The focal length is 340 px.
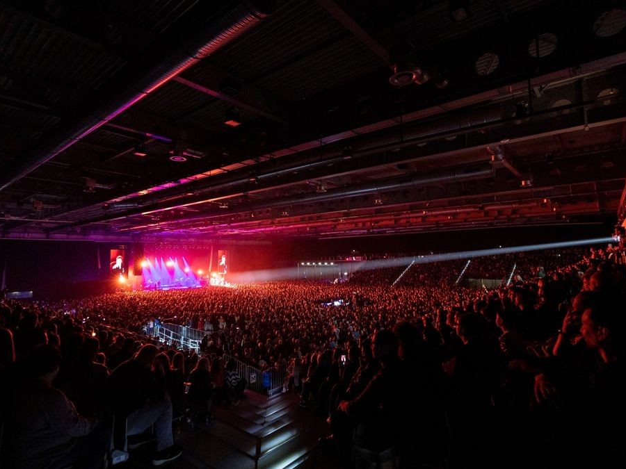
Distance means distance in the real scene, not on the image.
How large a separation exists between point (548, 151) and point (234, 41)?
6.57 meters

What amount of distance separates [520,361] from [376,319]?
428 inches

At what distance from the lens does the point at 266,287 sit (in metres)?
28.9

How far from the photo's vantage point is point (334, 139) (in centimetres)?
497

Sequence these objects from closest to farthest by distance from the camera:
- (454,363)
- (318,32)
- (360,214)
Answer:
(454,363)
(318,32)
(360,214)

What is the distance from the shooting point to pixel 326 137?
4812mm

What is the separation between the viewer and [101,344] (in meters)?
5.70

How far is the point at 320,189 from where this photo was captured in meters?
8.54

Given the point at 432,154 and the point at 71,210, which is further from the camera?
the point at 71,210

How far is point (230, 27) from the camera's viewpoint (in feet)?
8.33

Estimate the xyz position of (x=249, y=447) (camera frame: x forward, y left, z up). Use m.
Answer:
(3.25, 0.61, -2.03)

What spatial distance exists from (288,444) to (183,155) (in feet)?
14.5

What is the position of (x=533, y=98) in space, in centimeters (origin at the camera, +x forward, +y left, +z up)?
(462, -288, 178)

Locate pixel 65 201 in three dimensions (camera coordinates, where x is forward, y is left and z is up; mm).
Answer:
(12127, 8956, 1208)

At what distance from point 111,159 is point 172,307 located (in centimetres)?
1224

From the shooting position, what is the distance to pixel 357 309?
17.2 metres

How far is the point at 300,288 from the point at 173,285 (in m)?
13.7

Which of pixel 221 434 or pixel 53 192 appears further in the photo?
pixel 53 192

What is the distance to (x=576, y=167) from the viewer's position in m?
7.92

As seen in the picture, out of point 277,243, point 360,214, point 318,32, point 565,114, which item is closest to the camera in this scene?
point 318,32

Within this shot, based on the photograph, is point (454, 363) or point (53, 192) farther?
point (53, 192)

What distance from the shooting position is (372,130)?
4.90m

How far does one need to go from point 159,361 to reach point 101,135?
13.8 feet
